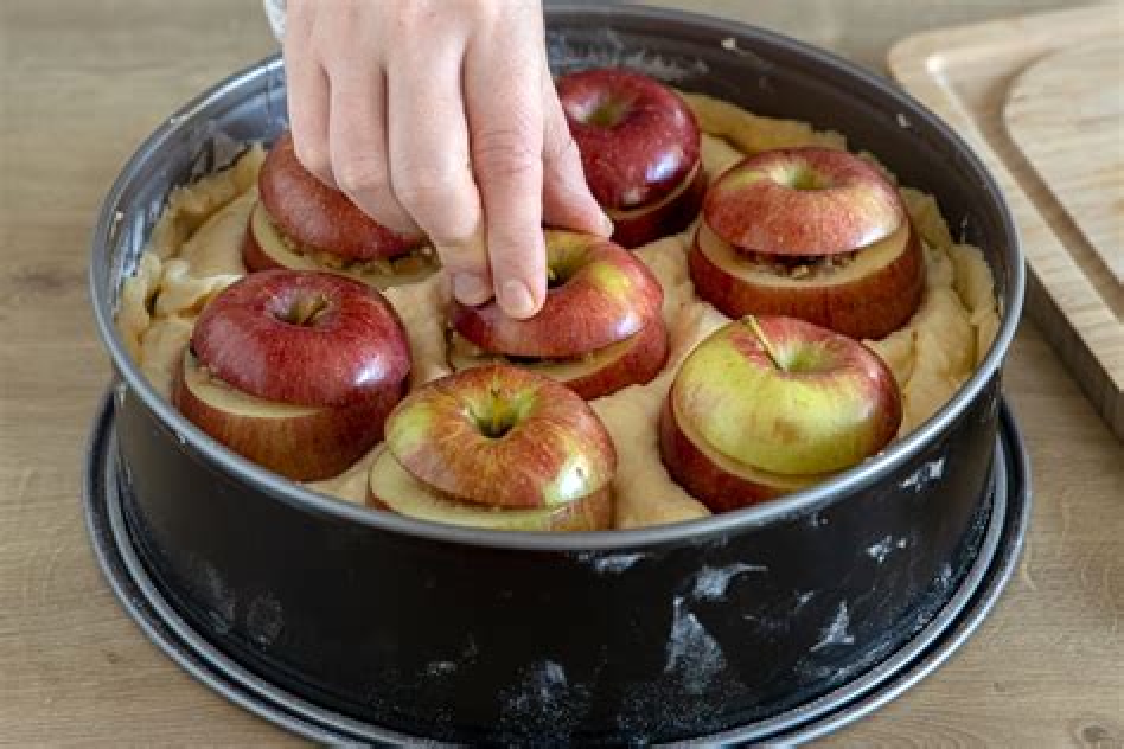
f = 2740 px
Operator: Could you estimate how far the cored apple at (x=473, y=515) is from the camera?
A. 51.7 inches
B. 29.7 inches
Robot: B
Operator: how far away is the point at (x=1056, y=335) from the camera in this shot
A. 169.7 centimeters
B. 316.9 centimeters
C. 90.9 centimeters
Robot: C
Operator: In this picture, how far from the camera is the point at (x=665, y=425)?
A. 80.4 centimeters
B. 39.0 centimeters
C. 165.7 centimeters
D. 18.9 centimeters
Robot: A
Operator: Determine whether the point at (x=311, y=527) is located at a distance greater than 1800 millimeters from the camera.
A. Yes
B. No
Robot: B
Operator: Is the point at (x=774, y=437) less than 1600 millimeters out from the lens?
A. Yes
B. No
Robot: A
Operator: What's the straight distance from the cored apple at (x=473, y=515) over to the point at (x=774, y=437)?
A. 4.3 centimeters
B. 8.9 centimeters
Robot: B
